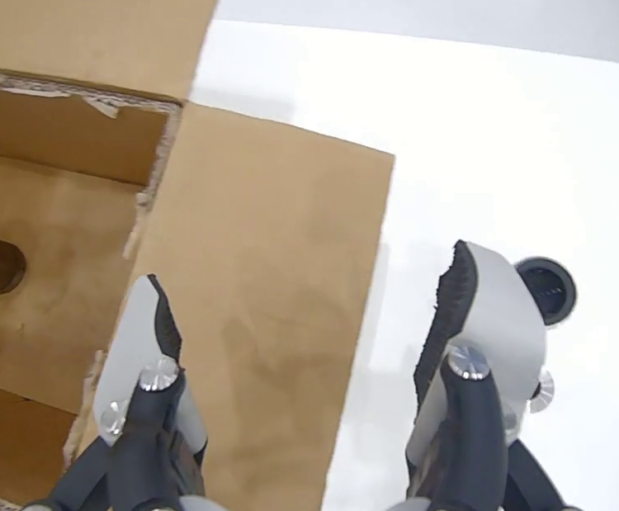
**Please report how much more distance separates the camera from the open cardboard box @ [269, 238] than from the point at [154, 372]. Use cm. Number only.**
11.0

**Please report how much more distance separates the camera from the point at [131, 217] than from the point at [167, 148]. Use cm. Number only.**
15.5

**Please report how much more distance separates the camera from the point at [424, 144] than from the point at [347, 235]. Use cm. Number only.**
17.3

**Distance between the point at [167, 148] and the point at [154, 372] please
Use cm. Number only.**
16.0

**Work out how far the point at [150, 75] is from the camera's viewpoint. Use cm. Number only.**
22.1

